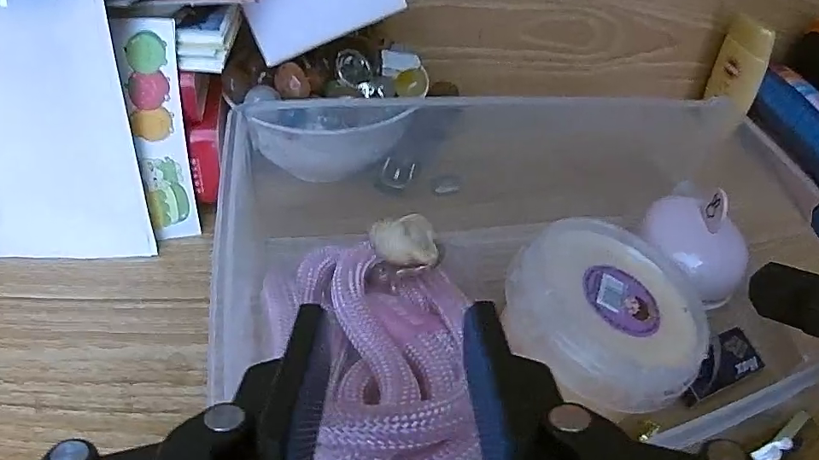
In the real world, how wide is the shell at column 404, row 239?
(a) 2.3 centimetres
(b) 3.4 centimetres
(a)
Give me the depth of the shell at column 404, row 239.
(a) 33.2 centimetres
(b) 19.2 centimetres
(b)
